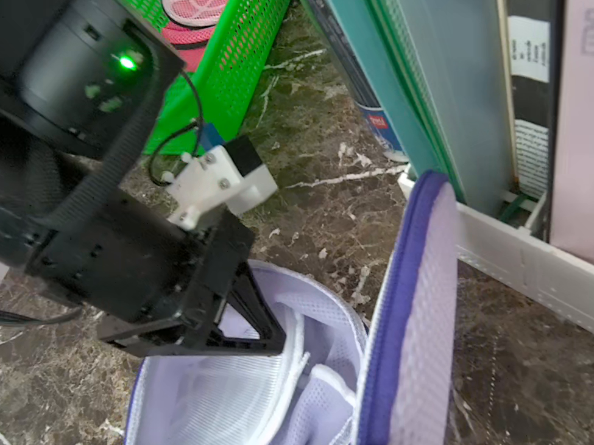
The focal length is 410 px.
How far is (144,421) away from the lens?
0.320 meters

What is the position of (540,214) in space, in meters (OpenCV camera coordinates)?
(0.130, -0.004, 0.203)

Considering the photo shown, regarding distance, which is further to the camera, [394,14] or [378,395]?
[394,14]

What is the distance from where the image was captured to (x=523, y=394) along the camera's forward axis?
24.2cm

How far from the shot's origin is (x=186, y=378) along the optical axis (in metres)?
0.350

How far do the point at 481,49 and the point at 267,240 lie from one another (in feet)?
0.854

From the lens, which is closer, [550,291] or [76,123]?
[76,123]

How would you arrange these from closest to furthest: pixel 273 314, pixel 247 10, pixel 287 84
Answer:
1. pixel 273 314
2. pixel 247 10
3. pixel 287 84

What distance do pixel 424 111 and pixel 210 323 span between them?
154 mm

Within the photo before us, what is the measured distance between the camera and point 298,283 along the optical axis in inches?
11.48

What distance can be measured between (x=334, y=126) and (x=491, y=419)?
29.3cm

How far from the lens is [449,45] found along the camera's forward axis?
0.593 feet

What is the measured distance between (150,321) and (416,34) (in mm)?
180

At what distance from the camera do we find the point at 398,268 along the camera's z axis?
0.352ft

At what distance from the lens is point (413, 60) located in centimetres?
17.6

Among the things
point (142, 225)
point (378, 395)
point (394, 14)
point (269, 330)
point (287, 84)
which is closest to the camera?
point (378, 395)

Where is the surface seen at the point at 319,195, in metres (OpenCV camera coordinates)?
(0.024, -0.023, 0.399)

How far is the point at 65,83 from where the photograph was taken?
0.586 ft

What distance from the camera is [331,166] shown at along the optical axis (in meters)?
0.408

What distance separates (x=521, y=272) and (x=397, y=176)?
15.1 centimetres

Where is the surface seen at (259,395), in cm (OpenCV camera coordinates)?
(-2.7, 12.4, 31.1)

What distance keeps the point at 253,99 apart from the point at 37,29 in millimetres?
353

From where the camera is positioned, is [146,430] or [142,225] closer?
[142,225]
